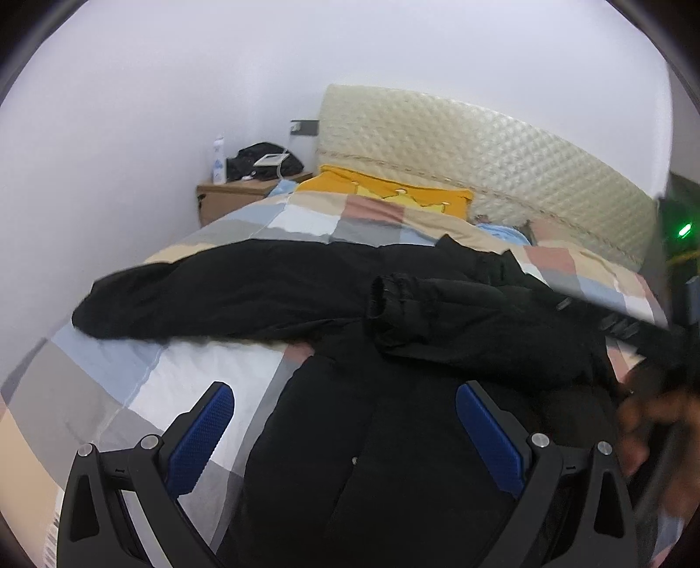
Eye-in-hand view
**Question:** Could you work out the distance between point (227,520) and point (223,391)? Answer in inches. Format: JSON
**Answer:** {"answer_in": 6.8}

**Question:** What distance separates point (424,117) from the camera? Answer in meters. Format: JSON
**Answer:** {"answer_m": 0.856}

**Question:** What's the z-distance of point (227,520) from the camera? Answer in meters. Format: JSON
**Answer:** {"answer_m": 0.161}

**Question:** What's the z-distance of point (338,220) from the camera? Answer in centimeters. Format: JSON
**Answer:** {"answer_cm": 73.0}

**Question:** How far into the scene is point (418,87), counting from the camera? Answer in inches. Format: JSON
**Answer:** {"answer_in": 33.0}

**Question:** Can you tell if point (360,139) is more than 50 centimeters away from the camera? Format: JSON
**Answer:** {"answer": true}

